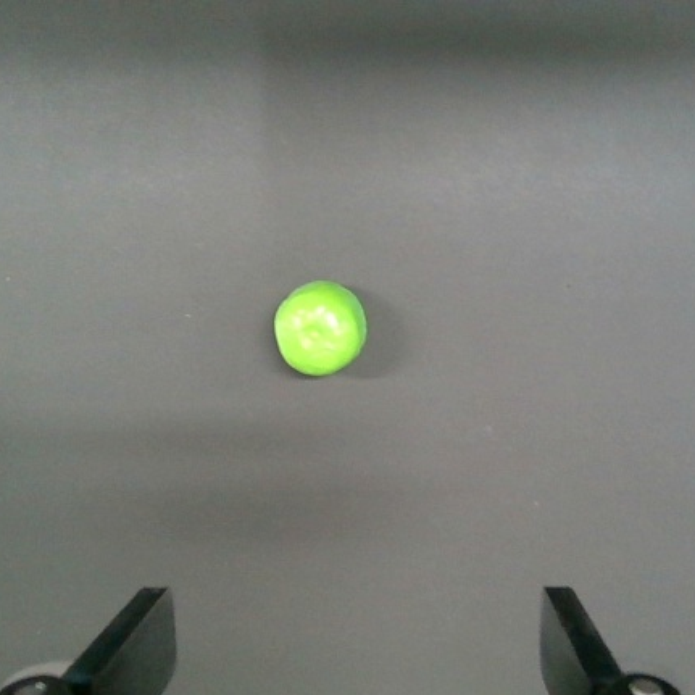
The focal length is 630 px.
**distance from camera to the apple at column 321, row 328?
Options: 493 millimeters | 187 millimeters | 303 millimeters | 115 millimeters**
493 millimeters

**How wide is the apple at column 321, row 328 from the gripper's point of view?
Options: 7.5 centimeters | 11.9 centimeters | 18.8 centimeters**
7.5 centimeters

